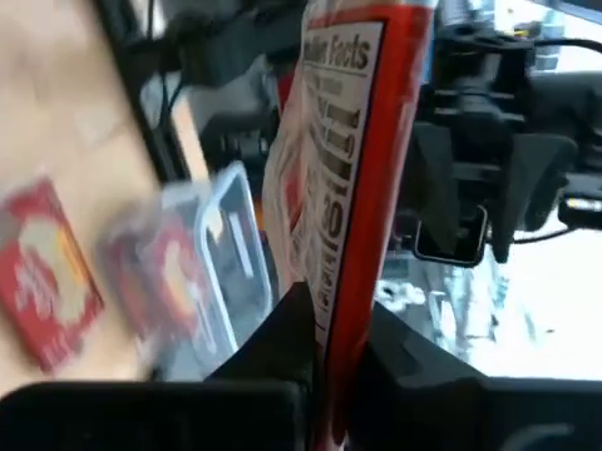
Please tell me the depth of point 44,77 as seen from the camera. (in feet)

Point 44,77 is at a depth of 1.3 ft.

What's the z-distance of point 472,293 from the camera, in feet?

Looking through the camera, point 472,293 is about 12.1 ft away.

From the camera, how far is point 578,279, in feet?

Along the camera's viewing axis, point 578,279 is 11.4 ft out.

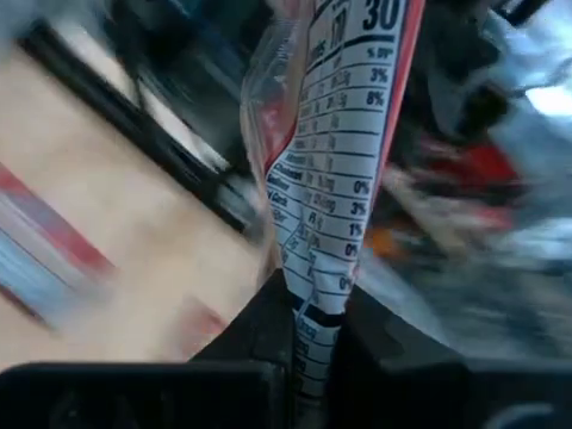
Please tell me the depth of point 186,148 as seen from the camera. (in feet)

Point 186,148 is at a depth of 2.2 ft.

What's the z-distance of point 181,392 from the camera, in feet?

Looking through the camera, point 181,392 is about 0.1 ft away.

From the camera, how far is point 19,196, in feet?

Along the camera's viewing axis, point 19,196 is 1.3 ft out.

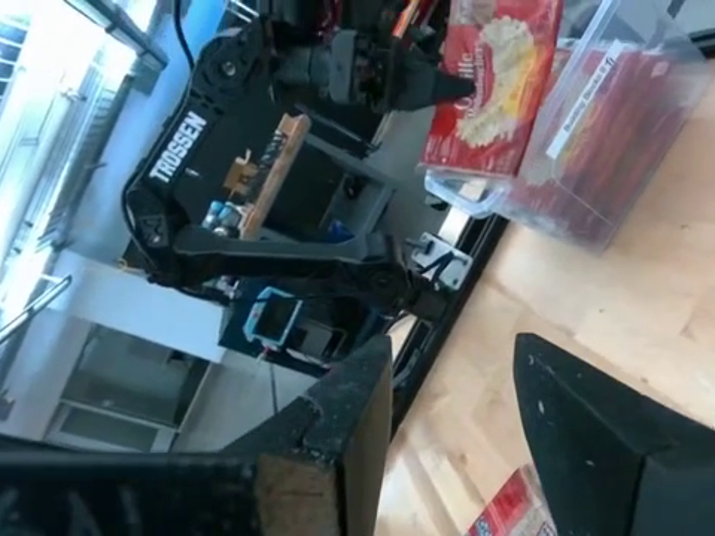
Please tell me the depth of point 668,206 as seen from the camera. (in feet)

Point 668,206 is at a depth of 1.3 ft.

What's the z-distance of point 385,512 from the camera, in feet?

Looking through the camera, point 385,512 is about 2.0 ft away.

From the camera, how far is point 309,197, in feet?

Along the camera's viewing axis, point 309,197 is 10.0 ft out.

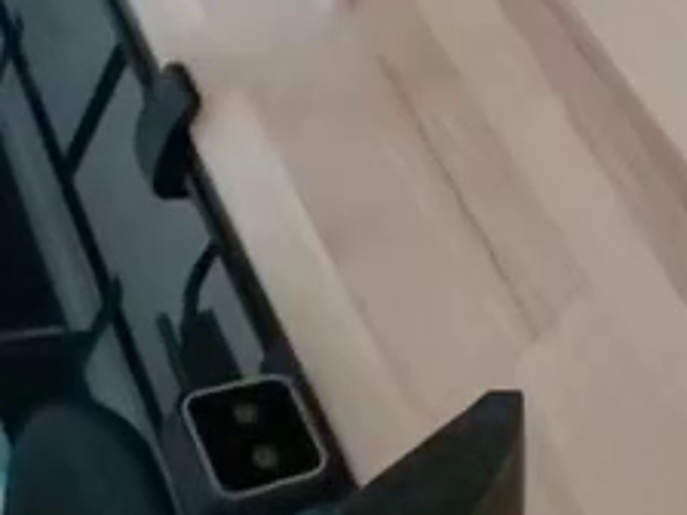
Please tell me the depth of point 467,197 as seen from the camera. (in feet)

Point 467,197 is at a depth of 1.0 ft.

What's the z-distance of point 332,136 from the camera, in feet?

Looking through the camera, point 332,136 is about 1.2 ft away.

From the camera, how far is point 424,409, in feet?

Along the camera's viewing axis, point 424,409 is 1.1 ft out.

